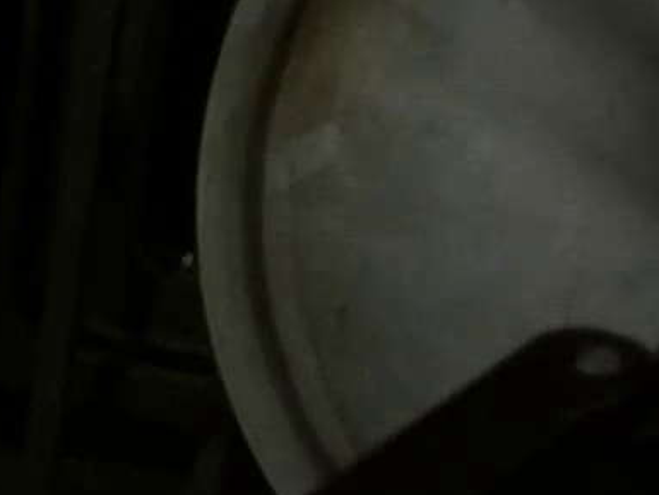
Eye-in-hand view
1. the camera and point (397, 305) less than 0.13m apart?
No.
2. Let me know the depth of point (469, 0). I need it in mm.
Roughly 189mm.
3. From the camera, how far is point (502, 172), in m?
Roughly 0.192m.
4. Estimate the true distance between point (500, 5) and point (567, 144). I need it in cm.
Roughly 2.4cm.
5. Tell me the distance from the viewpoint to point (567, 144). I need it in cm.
Roughly 18.8cm.
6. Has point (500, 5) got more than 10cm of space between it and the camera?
Yes.
